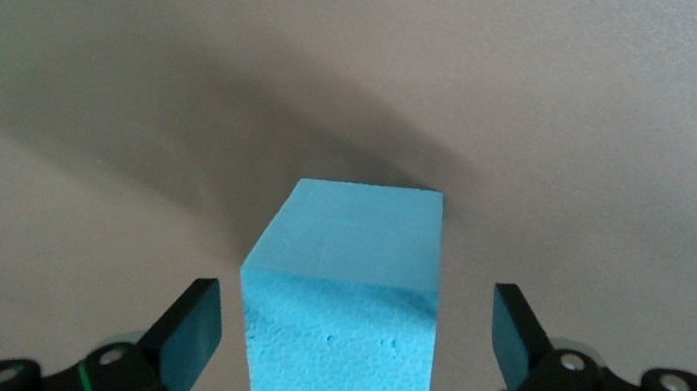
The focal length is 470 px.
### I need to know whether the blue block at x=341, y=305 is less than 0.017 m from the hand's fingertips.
no

